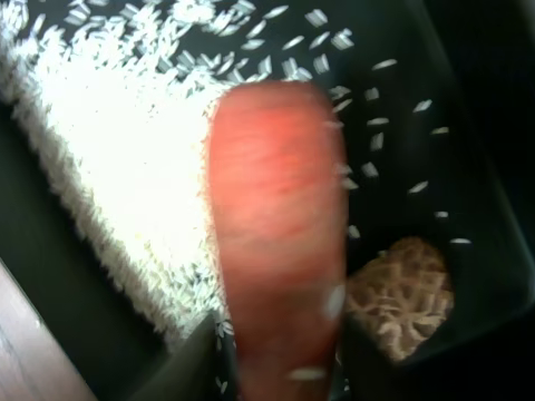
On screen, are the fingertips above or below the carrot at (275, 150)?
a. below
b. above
a
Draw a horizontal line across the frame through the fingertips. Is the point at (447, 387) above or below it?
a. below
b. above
a
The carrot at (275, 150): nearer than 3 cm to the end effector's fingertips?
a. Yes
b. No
b
